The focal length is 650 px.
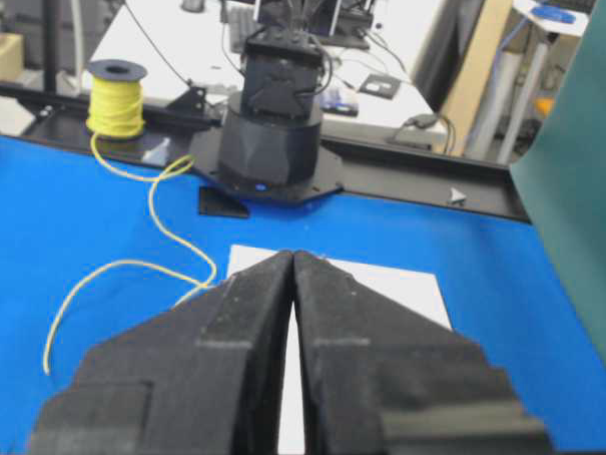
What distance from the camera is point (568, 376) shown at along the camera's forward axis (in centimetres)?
58.3

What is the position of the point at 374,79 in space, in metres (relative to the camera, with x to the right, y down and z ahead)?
(0.140, -0.292, 1.293)

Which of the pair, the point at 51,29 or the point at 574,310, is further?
the point at 51,29

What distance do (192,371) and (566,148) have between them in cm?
66.0

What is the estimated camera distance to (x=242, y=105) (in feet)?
2.274

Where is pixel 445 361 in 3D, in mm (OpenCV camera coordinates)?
(18, 17, 81)

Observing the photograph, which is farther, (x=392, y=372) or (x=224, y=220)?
(x=224, y=220)

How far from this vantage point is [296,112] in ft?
2.270

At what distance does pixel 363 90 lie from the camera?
122.9 centimetres

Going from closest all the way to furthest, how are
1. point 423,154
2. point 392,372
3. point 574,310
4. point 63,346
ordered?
1. point 392,372
2. point 63,346
3. point 574,310
4. point 423,154

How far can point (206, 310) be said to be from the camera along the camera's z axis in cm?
10.3

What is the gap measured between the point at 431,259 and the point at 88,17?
2263 mm

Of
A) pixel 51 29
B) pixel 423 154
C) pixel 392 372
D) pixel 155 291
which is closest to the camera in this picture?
pixel 392 372

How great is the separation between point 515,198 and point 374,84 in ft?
1.492

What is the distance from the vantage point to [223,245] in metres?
0.671

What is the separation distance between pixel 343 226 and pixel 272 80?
0.188 m

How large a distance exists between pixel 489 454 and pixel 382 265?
62.9cm

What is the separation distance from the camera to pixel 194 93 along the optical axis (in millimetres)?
938

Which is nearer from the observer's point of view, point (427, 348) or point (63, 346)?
point (427, 348)

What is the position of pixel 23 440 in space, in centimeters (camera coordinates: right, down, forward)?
(-18.6, 14.1, 42.8)

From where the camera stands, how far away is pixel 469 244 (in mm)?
767

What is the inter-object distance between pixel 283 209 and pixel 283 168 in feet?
0.183

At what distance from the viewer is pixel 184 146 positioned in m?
0.863
